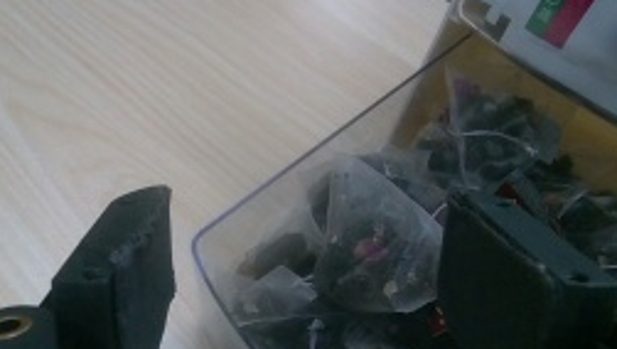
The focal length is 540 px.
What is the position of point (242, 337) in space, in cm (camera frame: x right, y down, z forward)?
(-2.0, 4.8, 15.4)

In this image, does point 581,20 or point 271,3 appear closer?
point 581,20

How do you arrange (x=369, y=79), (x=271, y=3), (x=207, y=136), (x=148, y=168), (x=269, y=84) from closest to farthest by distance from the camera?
(x=148, y=168), (x=207, y=136), (x=269, y=84), (x=369, y=79), (x=271, y=3)

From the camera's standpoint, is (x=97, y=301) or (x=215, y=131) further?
(x=215, y=131)

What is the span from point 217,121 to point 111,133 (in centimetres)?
5.6

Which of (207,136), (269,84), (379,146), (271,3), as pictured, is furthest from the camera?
(271,3)

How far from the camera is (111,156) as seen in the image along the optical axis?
9.89 inches

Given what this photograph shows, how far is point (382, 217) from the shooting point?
0.19 m

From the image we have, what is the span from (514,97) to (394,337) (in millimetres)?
107

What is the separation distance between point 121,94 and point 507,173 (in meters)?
0.20

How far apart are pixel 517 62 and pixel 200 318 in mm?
147

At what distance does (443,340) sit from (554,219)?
0.07m

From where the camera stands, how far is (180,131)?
27.5cm

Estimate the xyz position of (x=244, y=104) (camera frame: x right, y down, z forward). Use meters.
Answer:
(-0.037, -0.040, 0.303)

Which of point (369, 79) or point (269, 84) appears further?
point (369, 79)

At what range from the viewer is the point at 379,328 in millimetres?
175

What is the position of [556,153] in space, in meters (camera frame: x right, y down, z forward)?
(0.097, -0.008, 0.220)

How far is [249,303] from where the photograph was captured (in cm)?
16.8

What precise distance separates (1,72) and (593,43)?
0.27m

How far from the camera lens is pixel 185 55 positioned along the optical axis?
32.1 centimetres

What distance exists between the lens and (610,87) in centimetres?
17.0

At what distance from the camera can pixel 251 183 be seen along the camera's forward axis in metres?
0.26

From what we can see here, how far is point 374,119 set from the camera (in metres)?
0.20
